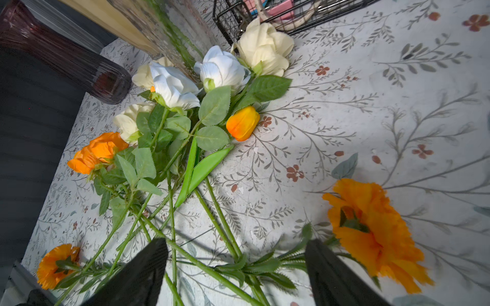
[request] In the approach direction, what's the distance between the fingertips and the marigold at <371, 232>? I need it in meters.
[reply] Around 0.024 meters to go.
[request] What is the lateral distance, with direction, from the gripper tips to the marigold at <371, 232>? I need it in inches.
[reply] Just about 3.8 inches right.
